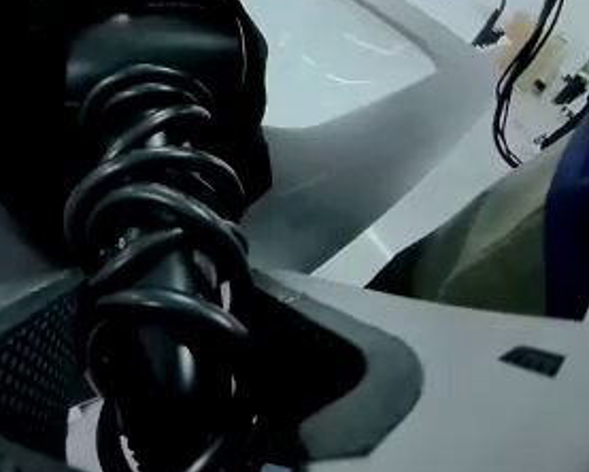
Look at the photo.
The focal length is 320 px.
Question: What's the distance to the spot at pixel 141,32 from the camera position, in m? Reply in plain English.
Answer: From where the picture was taken, the spot at pixel 141,32 is about 0.110 meters away.

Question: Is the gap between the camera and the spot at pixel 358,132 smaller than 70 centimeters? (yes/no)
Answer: Yes.

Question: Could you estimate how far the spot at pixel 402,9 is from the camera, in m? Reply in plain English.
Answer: Seen from the camera, the spot at pixel 402,9 lies at a depth of 0.540 meters.

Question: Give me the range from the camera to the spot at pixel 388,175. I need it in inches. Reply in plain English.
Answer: In this image, the depth of the spot at pixel 388,175 is roughly 10.8 inches.

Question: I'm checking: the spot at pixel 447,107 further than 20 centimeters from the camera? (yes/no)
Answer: Yes.

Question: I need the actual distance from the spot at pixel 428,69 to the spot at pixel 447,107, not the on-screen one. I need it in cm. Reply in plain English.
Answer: distance from the spot at pixel 428,69 to the spot at pixel 447,107 is roughly 11.9 centimeters

